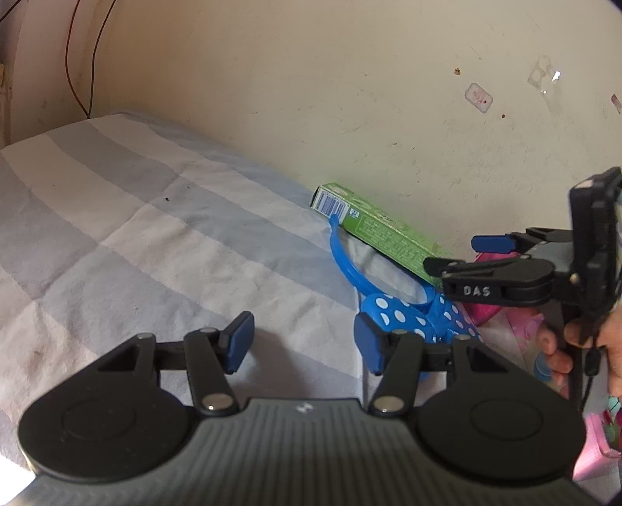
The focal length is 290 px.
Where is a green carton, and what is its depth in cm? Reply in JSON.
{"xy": [396, 239], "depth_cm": 28.6}
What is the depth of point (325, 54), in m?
0.267
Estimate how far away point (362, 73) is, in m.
0.272
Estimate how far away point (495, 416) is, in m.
0.047
